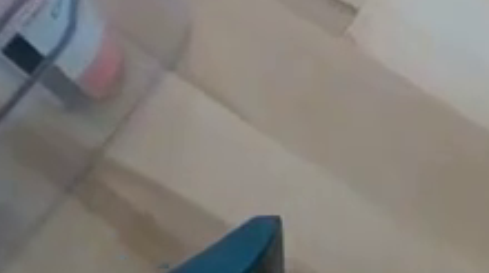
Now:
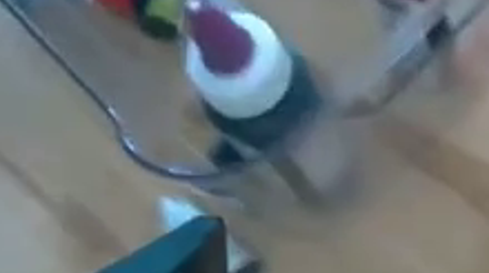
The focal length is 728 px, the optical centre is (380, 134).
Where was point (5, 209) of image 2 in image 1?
out of view
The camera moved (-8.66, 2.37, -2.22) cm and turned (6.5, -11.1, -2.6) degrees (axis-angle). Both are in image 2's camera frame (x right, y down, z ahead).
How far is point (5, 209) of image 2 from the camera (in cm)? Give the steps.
In image 1: out of view, so can't triangulate
Estimated depth: about 30.9 cm
